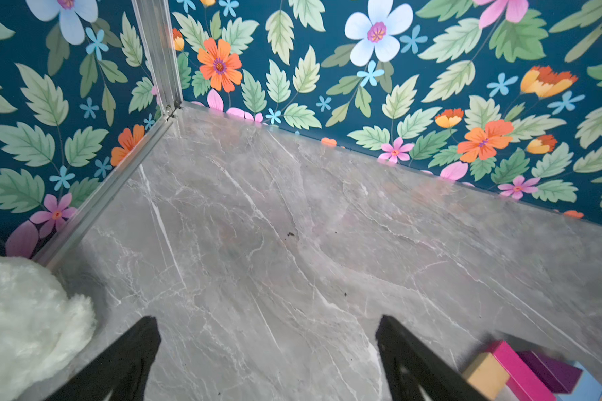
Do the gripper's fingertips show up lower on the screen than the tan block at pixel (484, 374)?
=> no
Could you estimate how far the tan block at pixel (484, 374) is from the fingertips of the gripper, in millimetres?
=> approx 315 mm
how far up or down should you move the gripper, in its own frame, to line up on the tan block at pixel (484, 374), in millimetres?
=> down by 191 mm
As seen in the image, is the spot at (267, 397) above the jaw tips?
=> no
